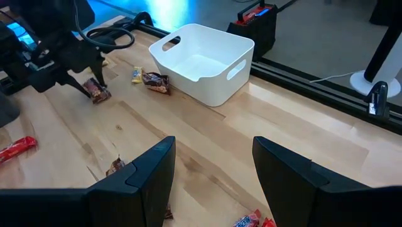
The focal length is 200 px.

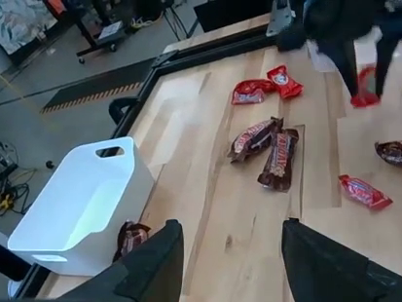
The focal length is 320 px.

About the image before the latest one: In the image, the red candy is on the left.
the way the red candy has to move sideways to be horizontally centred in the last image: left.
